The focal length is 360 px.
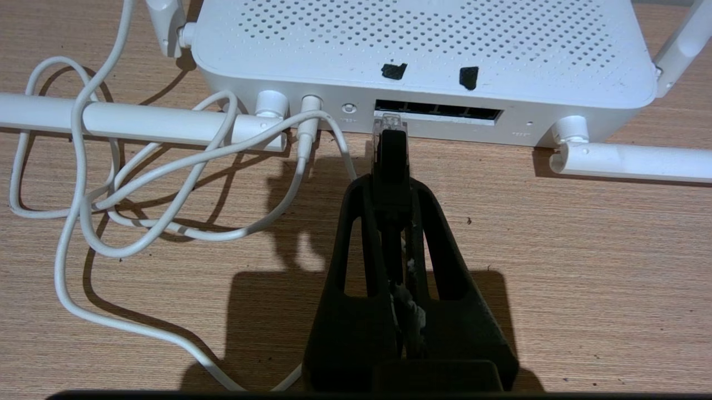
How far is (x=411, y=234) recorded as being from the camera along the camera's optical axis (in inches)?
3.93

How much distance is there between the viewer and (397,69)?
144mm

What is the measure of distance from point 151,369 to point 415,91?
0.482 ft

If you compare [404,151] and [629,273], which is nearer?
[404,151]

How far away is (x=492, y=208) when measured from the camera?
6.51 inches

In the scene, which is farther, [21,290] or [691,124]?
[691,124]

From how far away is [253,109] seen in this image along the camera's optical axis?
0.528ft

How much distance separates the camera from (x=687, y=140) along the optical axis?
187mm

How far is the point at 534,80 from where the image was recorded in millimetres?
146

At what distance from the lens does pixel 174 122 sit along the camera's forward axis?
0.143 metres

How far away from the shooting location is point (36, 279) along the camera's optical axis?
14.5cm

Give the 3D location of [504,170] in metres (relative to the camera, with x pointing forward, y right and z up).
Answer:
(0.173, 0.073, 0.017)

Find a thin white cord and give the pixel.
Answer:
(80, 182)

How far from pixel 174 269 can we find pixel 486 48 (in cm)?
16.0

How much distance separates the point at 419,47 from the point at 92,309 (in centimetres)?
16.9

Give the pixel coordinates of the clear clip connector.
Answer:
[390,122]

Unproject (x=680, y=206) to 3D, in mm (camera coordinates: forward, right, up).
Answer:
(169, 157, -1)

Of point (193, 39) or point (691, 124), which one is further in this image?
point (691, 124)

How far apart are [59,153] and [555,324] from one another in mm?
234
